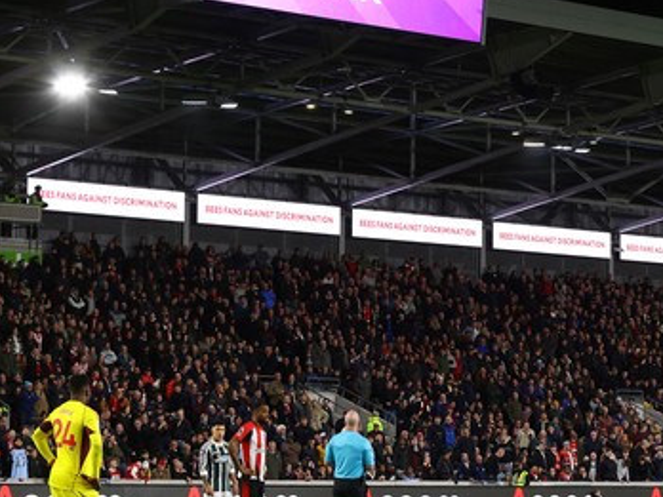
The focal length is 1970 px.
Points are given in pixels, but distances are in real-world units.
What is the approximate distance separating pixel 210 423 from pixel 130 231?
1466 cm

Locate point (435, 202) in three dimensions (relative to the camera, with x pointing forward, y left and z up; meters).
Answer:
(63.63, -3.35, 1.47)

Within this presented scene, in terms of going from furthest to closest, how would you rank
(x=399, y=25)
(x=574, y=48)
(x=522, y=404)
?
(x=522, y=404), (x=574, y=48), (x=399, y=25)

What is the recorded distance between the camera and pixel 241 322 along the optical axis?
52505mm

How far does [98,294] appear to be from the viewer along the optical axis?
165 feet

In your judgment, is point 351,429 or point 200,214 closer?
point 351,429

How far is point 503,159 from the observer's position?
200ft

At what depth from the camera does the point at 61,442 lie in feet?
58.3

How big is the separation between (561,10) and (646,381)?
19.6m

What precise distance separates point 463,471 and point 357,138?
1191 centimetres

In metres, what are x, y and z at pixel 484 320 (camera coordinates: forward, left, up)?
(58.62, -4.56, -2.15)

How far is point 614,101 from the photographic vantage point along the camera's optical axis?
51.6 metres

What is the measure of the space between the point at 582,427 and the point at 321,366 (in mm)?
7807

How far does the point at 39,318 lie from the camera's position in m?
47.4

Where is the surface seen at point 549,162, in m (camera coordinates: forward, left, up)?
(61.44, -6.82, 2.68)

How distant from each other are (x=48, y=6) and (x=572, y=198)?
28327mm

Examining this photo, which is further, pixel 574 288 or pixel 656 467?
pixel 574 288

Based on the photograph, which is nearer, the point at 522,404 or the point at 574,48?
the point at 574,48

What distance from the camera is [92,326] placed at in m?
48.4

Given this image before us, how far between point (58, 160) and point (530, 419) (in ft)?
47.4

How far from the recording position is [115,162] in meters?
57.1

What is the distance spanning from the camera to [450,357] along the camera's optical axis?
54949 millimetres

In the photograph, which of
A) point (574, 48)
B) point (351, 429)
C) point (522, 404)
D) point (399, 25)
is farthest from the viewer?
point (522, 404)
